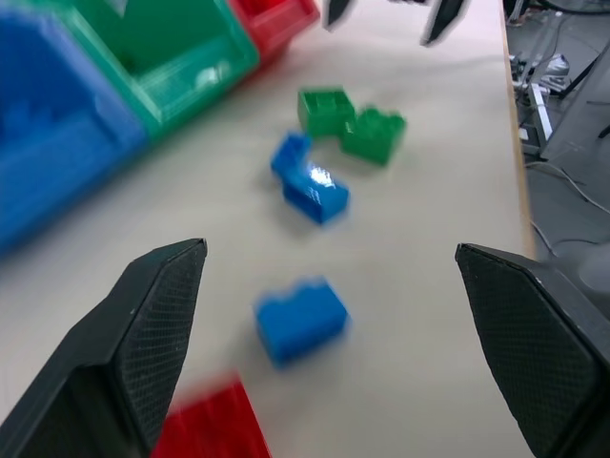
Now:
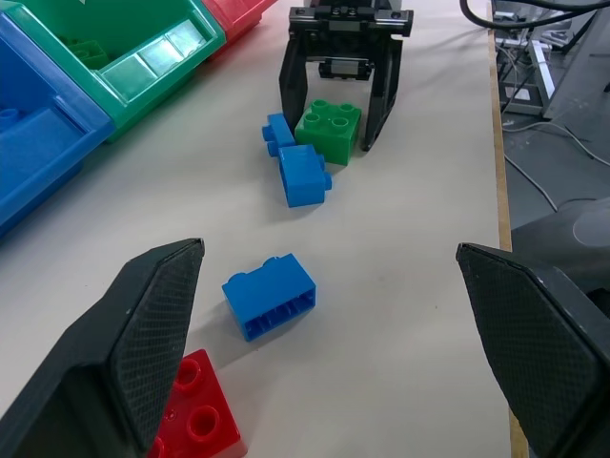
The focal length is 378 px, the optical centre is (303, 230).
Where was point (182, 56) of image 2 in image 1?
[216, 74]
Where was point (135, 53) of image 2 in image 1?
[172, 67]
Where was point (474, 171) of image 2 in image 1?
[498, 209]
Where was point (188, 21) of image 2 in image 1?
[224, 40]
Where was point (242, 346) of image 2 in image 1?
[271, 371]
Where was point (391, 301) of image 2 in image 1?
[420, 333]
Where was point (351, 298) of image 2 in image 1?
[380, 328]
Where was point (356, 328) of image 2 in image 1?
[387, 360]
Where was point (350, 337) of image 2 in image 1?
[380, 368]
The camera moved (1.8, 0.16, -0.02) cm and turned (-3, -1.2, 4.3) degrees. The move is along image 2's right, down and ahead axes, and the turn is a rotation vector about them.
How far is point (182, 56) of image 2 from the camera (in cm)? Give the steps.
Match in image 1: (216, 74)
Lens distortion: small
Corrected for the turn = (216, 74) rotated by (3, 1.2, -4.3) degrees = (210, 58)
Parallax in x = 210 − 182 = 28 px
Pixels from centre = 210 − 303 = -93 px
Depth = (focal length × move right − pixels from centre × move ahead) ÷ parallax = (378 × 1.8 − (-93) × (-0.02)) ÷ 28 = (680.4 − 1.86) ÷ 28 = 678.54 ÷ 28 = 24.2 cm
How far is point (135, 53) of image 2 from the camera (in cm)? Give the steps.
Match in image 1: (172, 67)
Lens distortion: small
Corrected for the turn = (172, 67) rotated by (3, 1.2, -4.3) degrees = (165, 55)
Parallax in x = 165 − 135 = 30 px
Pixels from centre = 165 − 303 = -138 px
Depth = (focal length × move right − pixels from centre × move ahead) ÷ parallax = (378 × 1.8 − (-138) × (-0.02)) ÷ 30 = (680.4 − 2.76) ÷ 30 = 677.64 ÷ 30 = 22.6 cm
